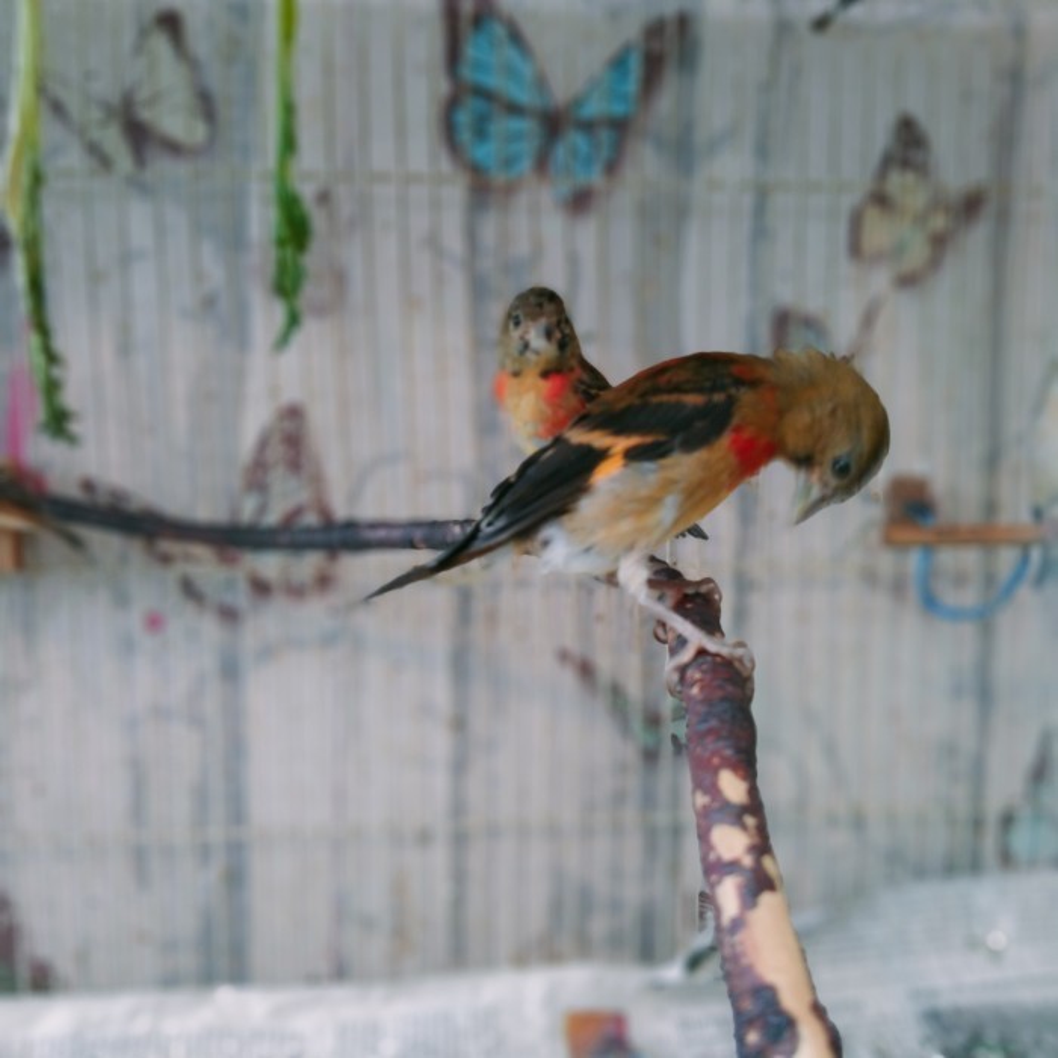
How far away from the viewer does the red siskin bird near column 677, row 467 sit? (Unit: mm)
295
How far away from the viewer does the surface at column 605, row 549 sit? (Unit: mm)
305
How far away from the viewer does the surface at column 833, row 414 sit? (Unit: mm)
285
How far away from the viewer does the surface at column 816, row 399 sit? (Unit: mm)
289
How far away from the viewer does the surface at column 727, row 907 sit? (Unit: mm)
227
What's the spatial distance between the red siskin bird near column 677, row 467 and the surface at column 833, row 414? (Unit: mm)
30
